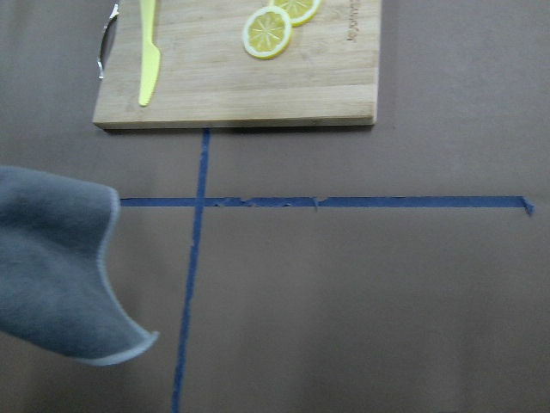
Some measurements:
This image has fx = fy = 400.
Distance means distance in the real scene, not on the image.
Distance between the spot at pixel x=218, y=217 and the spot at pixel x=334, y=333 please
approx 16.3 cm

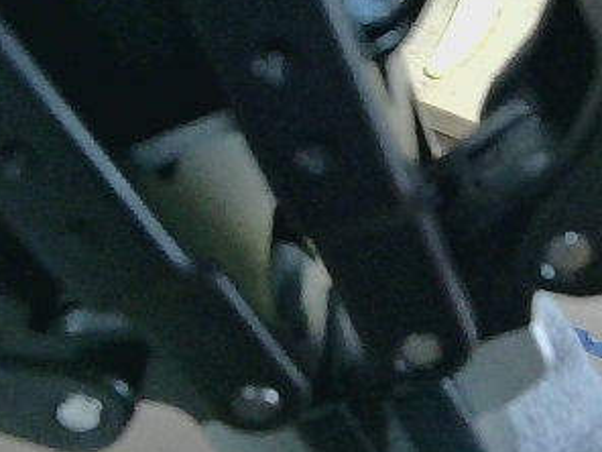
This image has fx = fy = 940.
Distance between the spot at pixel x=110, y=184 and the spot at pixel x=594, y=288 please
approx 5.2 cm

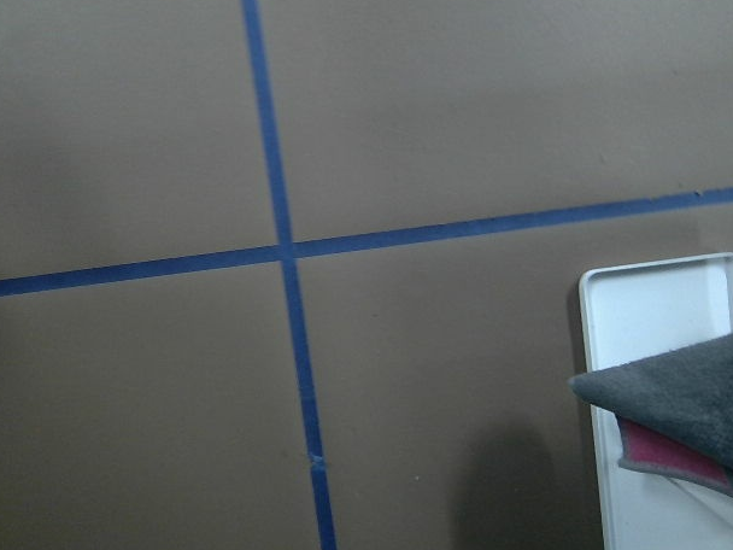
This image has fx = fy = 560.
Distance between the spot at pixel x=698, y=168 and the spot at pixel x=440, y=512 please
approx 28.5 cm

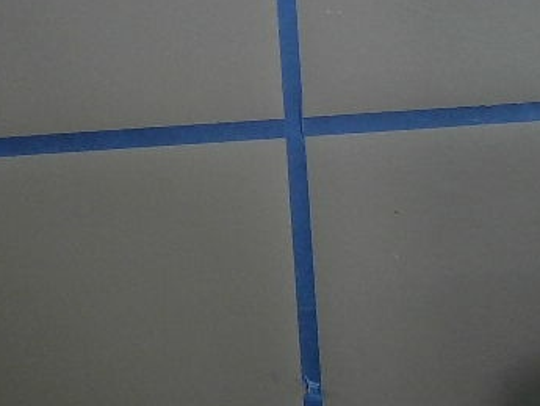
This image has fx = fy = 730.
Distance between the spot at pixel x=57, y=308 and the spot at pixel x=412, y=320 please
approx 18.3 cm

